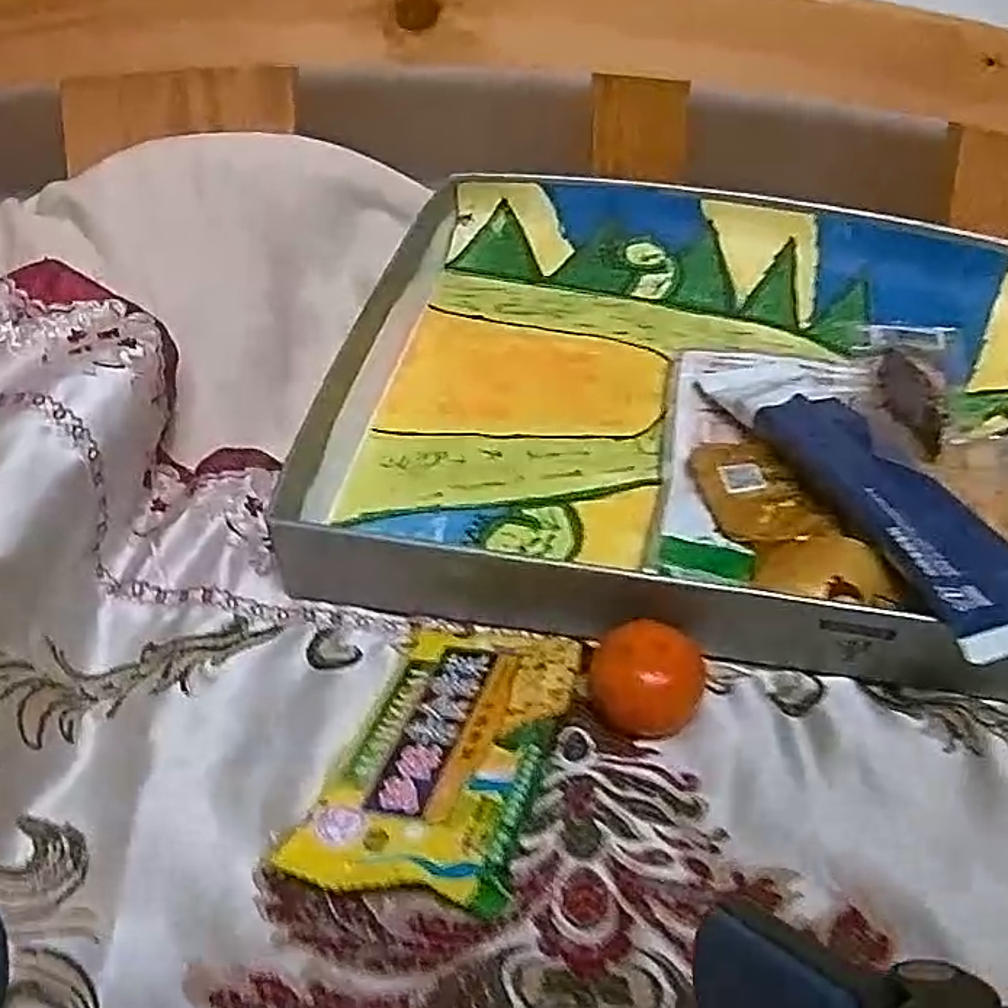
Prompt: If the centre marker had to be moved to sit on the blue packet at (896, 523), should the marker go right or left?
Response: Right.

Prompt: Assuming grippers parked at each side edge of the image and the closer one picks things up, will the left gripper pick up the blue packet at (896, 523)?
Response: No.

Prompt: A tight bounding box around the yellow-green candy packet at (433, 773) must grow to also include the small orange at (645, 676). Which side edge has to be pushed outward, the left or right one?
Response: Right.

